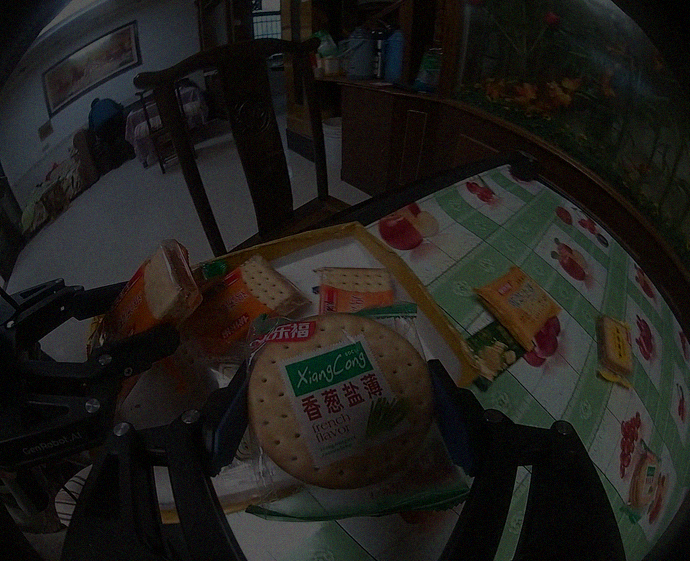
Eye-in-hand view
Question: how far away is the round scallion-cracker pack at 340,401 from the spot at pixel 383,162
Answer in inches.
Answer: Approximately 59.5 in.

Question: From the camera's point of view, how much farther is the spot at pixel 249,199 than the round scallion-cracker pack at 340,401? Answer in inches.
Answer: 61.7 in, approximately.

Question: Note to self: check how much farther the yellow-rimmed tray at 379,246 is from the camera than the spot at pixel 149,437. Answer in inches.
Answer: 6.8 in behind.

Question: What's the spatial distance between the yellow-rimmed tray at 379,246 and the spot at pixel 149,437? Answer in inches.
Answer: Somewhere around 8.5 in.

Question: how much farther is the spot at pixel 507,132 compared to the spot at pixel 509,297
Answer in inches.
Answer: It's 25.0 in farther away.

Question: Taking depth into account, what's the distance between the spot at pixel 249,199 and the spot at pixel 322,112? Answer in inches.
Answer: Roughly 33.6 in.

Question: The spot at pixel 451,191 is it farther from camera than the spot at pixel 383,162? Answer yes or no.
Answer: no

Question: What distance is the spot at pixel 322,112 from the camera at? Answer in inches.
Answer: That's 65.4 in.

